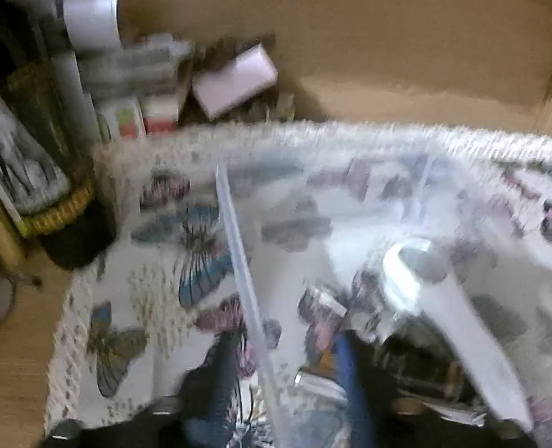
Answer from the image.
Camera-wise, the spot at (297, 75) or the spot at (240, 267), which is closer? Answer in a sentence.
The spot at (240, 267) is nearer.
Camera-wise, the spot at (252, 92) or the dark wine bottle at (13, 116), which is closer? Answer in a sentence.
The dark wine bottle at (13, 116) is nearer.
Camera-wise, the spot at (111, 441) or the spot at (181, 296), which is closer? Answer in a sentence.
The spot at (111, 441) is nearer.
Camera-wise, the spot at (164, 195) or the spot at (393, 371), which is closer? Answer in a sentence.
The spot at (393, 371) is nearer.
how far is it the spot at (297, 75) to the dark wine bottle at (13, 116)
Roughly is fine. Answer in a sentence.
I'd say 29 cm.
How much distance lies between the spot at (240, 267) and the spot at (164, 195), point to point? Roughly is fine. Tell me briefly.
Close to 16 cm.
